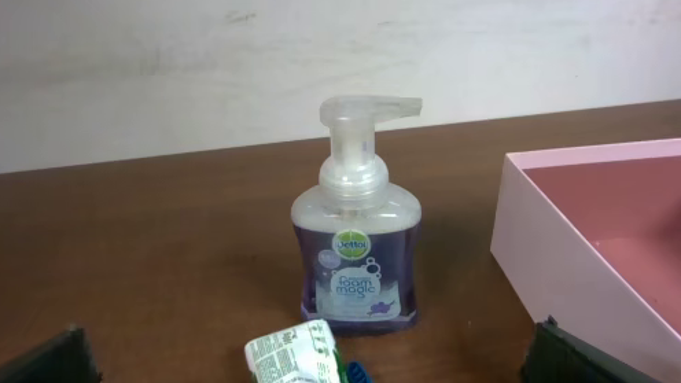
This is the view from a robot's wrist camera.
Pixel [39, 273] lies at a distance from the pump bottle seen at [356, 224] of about 0.319 meters.
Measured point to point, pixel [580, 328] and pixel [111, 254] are 0.388 meters apart.
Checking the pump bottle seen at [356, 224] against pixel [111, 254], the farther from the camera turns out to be pixel [111, 254].
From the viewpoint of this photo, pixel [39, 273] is 0.393 meters away.
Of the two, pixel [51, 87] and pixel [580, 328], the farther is pixel [51, 87].
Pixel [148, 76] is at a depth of 0.560 meters.
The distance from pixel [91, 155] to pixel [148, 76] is 0.147 meters.
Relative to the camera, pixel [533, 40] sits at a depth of 0.605 meters.
